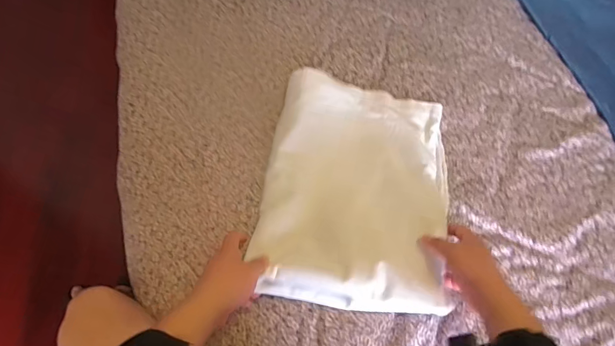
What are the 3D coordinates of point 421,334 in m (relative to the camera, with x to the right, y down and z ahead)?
(0.151, 0.215, 0.516)

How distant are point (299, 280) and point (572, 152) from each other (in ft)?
1.694

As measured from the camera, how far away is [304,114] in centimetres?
61.3

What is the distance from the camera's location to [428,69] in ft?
2.338

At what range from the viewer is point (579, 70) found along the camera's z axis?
0.749 meters

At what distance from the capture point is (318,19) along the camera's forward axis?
756 mm

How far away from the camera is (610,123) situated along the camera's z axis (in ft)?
2.259

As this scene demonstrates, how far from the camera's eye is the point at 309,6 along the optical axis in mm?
768

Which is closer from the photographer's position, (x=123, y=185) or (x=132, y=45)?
(x=123, y=185)

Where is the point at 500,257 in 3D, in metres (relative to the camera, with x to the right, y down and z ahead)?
(0.285, 0.124, 0.575)

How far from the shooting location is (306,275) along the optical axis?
0.498 m

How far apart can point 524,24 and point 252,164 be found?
62.4 centimetres

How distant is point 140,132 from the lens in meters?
0.639

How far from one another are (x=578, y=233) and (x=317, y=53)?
1.701ft

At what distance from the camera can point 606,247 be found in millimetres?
585

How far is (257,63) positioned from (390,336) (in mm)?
492

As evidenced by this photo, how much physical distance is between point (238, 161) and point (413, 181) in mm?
271

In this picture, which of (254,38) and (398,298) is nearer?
(398,298)

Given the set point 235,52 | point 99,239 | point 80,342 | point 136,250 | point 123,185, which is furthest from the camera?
point 99,239

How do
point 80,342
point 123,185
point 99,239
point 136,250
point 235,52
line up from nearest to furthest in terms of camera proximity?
point 80,342, point 136,250, point 123,185, point 235,52, point 99,239

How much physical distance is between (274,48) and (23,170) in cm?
112.9

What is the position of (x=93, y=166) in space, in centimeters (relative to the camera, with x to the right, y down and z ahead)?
(-55.2, -1.7, 100.5)

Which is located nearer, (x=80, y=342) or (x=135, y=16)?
(x=80, y=342)
